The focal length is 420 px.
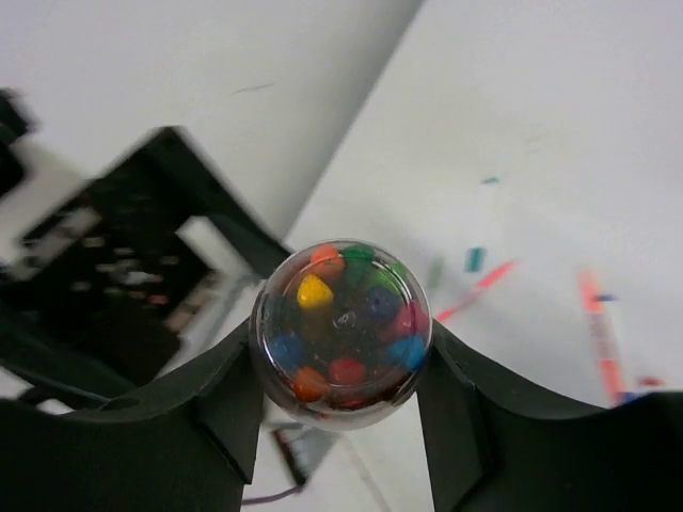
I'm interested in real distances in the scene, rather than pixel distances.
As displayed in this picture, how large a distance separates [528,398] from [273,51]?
2.547 ft

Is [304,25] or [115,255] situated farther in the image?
[304,25]

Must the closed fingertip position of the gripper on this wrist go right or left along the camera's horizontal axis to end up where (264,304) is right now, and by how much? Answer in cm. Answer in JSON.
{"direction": "left", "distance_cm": 1.8}

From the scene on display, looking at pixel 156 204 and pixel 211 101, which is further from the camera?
pixel 211 101

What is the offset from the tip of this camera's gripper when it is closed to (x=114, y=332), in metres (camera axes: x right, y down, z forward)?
(-0.117, 0.015, 0.064)

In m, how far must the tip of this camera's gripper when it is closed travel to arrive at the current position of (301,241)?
0.65

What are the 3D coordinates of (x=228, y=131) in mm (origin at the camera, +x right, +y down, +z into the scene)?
(-219, -235, 761)

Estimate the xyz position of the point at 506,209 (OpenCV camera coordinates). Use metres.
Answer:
(0.193, -0.063, 0.515)

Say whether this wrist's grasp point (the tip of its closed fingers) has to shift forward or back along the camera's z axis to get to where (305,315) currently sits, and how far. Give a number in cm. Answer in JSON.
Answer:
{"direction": "back", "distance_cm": 5.2}

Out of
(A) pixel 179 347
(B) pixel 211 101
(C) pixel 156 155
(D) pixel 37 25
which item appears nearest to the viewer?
(C) pixel 156 155

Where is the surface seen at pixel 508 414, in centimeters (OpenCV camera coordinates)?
(2.4, 2.3, 6.3)

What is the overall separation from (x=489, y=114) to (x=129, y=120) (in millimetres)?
554

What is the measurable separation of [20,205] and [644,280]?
0.75 m

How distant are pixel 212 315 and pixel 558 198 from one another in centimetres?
76.2

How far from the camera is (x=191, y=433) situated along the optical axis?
0.236 ft

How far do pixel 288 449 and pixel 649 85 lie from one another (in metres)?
0.67

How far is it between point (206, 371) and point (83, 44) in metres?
0.69

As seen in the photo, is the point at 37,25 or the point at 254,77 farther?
the point at 254,77

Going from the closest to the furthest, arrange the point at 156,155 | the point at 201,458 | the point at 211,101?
the point at 201,458, the point at 156,155, the point at 211,101

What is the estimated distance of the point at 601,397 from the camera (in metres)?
0.39

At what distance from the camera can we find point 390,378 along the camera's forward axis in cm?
10.1

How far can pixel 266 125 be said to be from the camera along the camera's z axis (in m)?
0.79

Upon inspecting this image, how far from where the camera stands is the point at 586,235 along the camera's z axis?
0.44m

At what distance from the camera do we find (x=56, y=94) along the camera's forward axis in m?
0.60

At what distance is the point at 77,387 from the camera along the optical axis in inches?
7.09

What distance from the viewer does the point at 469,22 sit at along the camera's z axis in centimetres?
63.6

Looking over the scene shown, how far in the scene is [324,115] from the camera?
83.8cm
